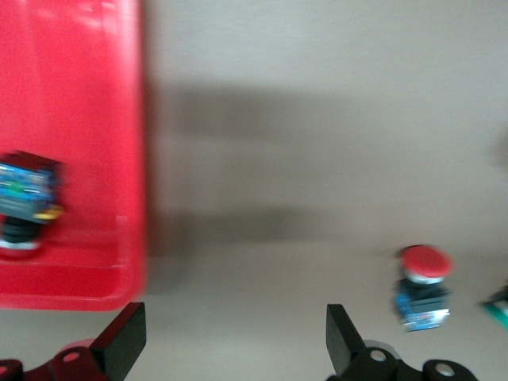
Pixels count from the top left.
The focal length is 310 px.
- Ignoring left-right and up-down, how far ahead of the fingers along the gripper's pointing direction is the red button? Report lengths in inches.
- 4.4 inches
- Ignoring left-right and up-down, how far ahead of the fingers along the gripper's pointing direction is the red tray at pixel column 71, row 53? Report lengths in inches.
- 2.2 inches
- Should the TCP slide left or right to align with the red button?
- right
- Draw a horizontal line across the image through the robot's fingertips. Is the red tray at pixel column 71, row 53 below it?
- no
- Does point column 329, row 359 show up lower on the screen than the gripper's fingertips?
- yes
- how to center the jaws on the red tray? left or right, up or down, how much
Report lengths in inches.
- left by 4.5 inches, then up by 6.0 inches
